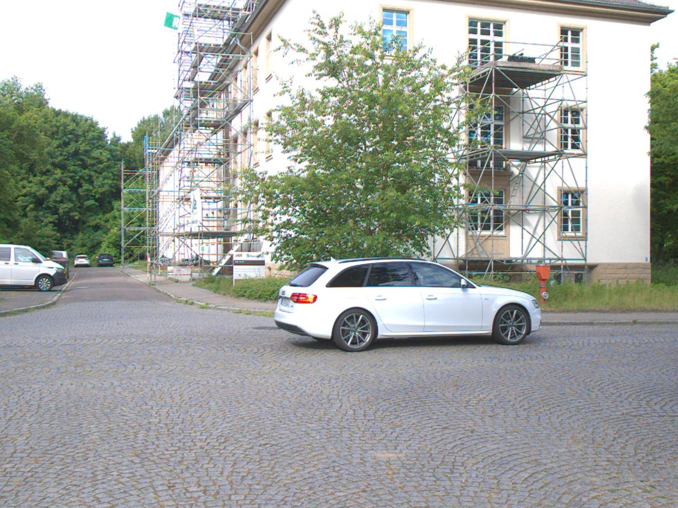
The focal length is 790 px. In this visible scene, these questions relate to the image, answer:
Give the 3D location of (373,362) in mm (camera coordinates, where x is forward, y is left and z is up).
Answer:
(11294, -499, -1469)

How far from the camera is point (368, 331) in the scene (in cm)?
1254

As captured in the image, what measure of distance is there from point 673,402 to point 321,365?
4.59m

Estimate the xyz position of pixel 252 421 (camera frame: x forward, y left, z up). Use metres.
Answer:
(7.32, 0.79, -1.47)

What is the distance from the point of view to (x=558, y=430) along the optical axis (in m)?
7.10

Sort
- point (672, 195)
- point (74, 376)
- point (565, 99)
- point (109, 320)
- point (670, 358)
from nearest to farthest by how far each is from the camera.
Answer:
1. point (74, 376)
2. point (670, 358)
3. point (109, 320)
4. point (565, 99)
5. point (672, 195)

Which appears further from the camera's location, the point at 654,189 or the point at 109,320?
the point at 654,189

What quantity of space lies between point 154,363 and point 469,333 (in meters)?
5.16

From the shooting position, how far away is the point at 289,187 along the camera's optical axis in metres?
25.0

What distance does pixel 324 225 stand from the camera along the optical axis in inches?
1053

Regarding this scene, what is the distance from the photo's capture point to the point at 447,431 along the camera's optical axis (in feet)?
23.0

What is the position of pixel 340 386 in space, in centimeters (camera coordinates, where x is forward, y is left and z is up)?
(915, -2, -146)

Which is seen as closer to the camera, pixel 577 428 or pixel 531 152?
pixel 577 428

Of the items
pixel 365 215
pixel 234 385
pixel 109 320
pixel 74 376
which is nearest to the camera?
pixel 234 385

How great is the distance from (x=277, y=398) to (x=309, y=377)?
4.78ft

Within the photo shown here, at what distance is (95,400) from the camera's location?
8.15 meters

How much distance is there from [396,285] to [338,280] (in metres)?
0.95

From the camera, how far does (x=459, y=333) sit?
516 inches

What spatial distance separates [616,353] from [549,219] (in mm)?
23507

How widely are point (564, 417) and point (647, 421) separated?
2.54 feet

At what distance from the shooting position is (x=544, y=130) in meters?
34.8

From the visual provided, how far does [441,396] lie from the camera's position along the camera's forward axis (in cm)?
856

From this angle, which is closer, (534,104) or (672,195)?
(534,104)
